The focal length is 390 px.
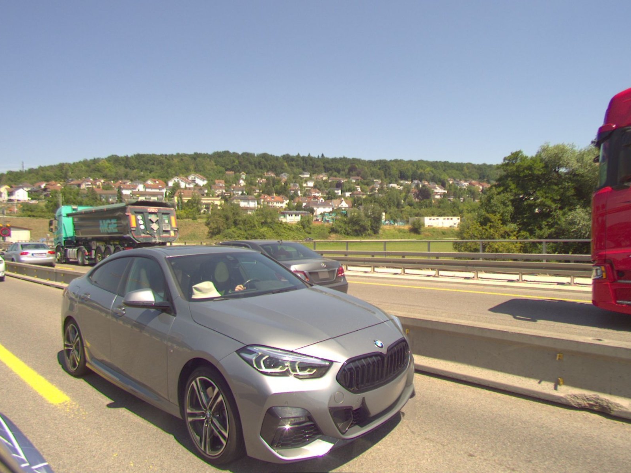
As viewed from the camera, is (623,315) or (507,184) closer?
(623,315)

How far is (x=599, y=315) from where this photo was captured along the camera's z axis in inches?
278

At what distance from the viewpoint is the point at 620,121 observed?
6.13 meters

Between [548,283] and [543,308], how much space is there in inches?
145

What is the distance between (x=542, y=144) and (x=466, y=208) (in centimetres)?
1345

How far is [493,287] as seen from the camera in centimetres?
1121

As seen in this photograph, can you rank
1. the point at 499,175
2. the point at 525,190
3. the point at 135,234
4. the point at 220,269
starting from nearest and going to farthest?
the point at 220,269
the point at 135,234
the point at 525,190
the point at 499,175

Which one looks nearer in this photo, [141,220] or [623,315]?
[623,315]

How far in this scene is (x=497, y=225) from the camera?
141 feet

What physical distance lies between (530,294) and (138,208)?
664 inches

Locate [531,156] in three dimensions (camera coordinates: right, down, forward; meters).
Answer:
(24.75, -8.92, 44.82)

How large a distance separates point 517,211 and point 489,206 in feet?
19.1

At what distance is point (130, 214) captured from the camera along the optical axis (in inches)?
734

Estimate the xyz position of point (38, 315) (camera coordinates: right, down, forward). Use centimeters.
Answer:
(-560, 155, 803)

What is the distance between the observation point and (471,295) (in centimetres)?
983

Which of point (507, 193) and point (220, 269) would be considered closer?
point (220, 269)

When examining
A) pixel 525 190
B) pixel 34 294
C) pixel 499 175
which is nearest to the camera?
pixel 34 294

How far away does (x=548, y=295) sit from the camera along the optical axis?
9.66 meters

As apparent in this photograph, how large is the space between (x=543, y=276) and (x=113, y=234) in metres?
19.0

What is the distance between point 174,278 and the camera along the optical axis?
5.62 meters

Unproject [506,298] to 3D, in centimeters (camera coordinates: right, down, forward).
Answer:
(448, 142, 918)

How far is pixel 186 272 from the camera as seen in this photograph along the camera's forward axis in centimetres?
569

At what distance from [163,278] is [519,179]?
5059cm
